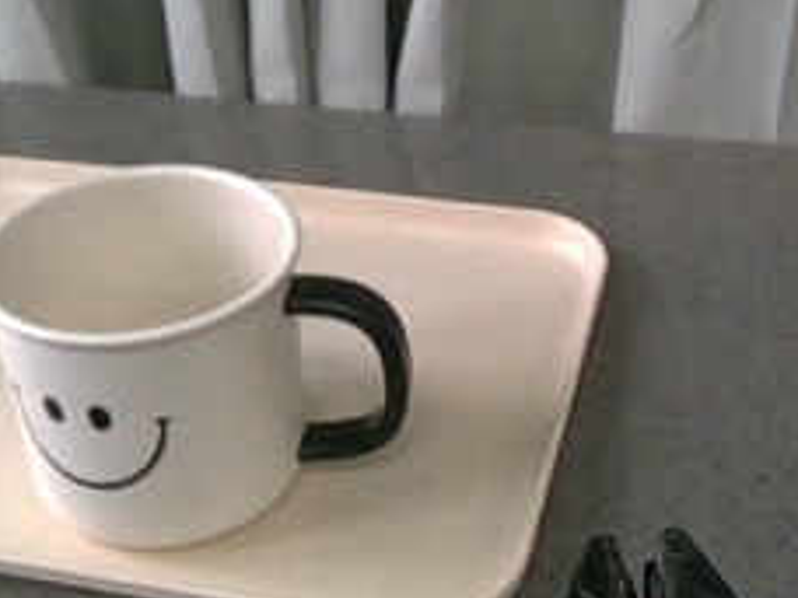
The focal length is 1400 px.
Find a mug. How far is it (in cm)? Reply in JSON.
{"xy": [141, 295], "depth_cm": 44.1}
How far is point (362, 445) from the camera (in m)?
0.439
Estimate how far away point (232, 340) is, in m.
0.383
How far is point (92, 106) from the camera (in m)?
0.679
